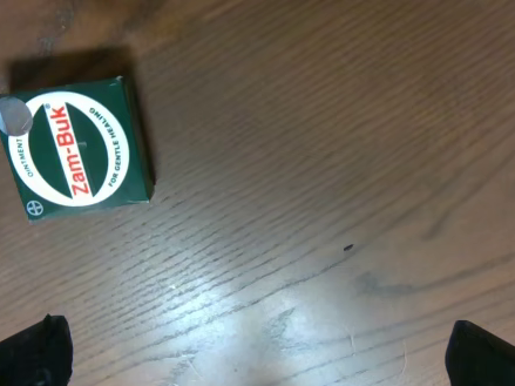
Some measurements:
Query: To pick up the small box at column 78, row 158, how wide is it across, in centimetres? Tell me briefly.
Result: 6.3 centimeters
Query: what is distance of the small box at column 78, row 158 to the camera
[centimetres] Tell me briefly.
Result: It's roughly 18.3 centimeters from the lens.
